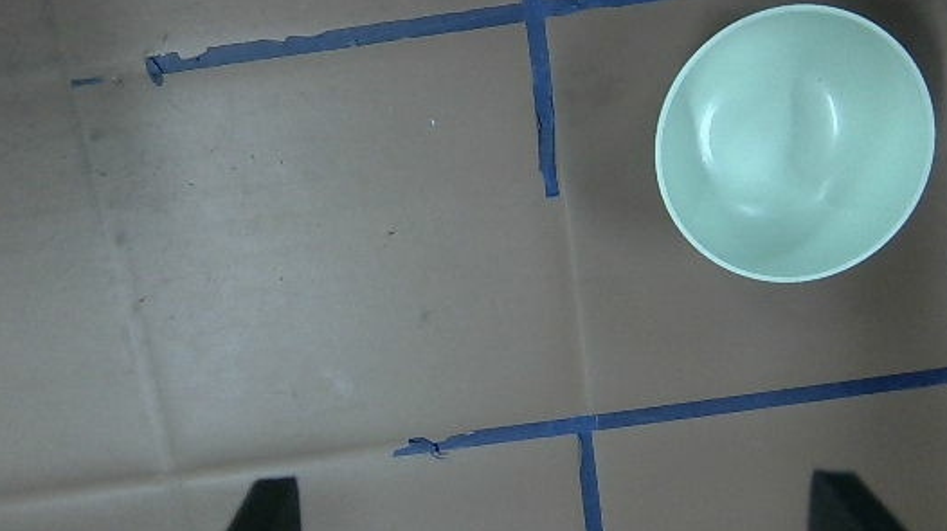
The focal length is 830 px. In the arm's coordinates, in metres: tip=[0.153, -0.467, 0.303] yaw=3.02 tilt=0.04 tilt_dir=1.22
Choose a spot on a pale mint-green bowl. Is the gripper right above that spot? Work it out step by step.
Pale mint-green bowl: pixel (798, 128)
Going straight down, the gripper lands at: (517, 221)
Gap right in the picture ≈ 0.153 m
Gap up in the picture ≈ 0.049 m
Picture right, in the arm's axes = (cos(yaw), sin(yaw)) = (cos(3.02), sin(3.02)) = (-0.993, 0.121)
Picture up, in the arm's axes = (-sin(yaw), cos(yaw)) = (-0.121, -0.993)
Move = gap right × picture right + gap up × picture up = 0.153 × (-0.993, 0.121) + 0.049 × (-0.121, -0.993) = (-0.158, -0.030) m
Target = tip + move = (0.153, -0.467) + (-0.158, -0.030) = (-0.005, -0.497) m
Distance to move = √((-0.158)² + (-0.030)²) = 0.161 m
Lined up (within 0.02 m)? 0.161 ≥ 0.02, so no
